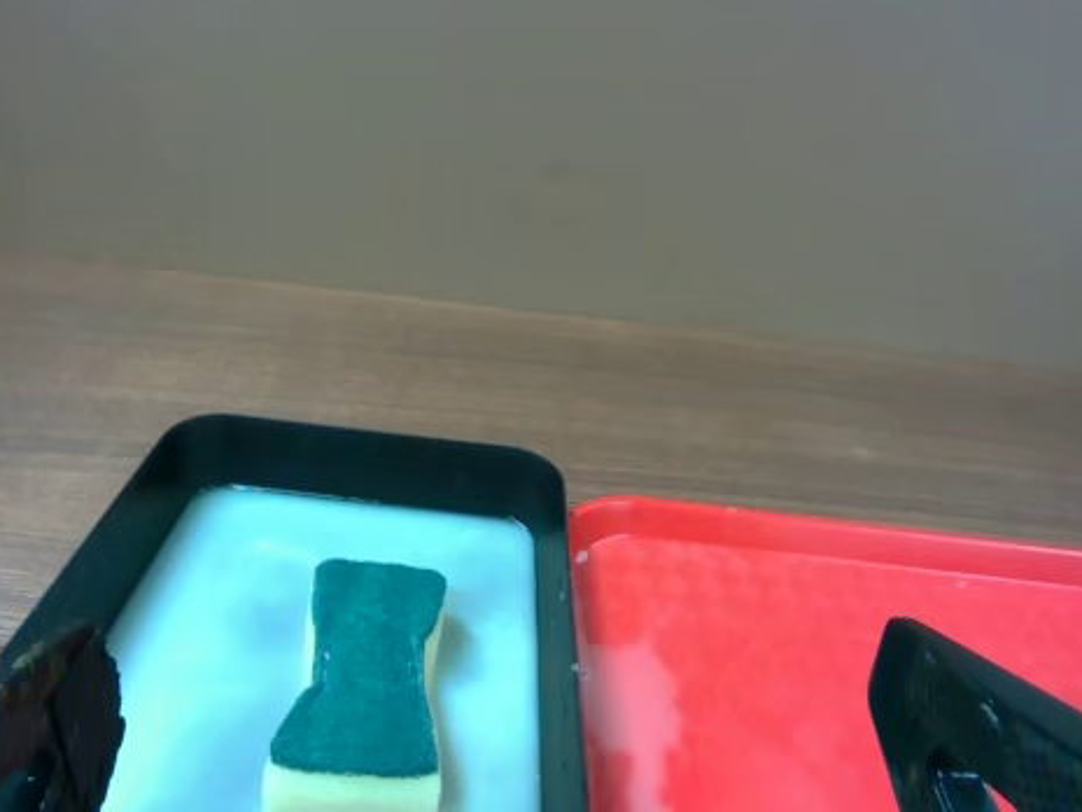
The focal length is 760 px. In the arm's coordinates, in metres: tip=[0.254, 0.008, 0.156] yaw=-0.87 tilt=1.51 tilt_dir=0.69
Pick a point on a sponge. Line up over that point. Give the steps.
Sponge: pixel (350, 761)
Where the gripper would land: below the picture
Error right in the picture ≈ -0.027 m
Error up in the picture ≈ 0.078 m
Picture right, in the arm's axes = (cos(yaw), sin(yaw)) = (cos(-0.87), sin(-0.87)) = (0.645, -0.764)
Picture up, in the arm's axes = (-sin(yaw), cos(yaw)) = (0.764, 0.645)
Move = error right × picture right + error up × picture up = -0.027 × (0.645, -0.764) + 0.078 × (0.764, 0.645) = (0.042, 0.071) m
New position = tip + move = (0.254, 0.008) + (0.042, 0.071) = (0.296, 0.079) m
Length of the move = √(0.042² + 0.071²) = 0.082 m
Lined up before moving (within 0.02 m)? 0.082 ≥ 0.02, so no
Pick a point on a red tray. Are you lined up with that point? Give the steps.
Red tray: pixel (740, 600)
Where the gripper would land: below the picture
Error right in the picture ≈ 0.135 m
Error up in the picture ≈ 0.192 m
Picture right, in the arm's axes = (cos(yaw), sin(yaw)) = (cos(-0.87), sin(-0.87)) = (0.645, -0.764)
Picture up, in the arm's axes = (-sin(yaw), cos(yaw)) = (0.764, 0.645)
Move = error right × picture right + error up × picture up = 0.135 × (0.645, -0.764) + 0.192 × (0.764, 0.645) = (0.234, 0.021) m
New position = tip + move = (0.254, 0.008) + (0.234, 0.021) = (0.488, 0.029) m
Length of the move = √(0.234² + 0.021²) = 0.235 m
Lined up (within 0.02 m)? 0.235 ≥ 0.02, so no
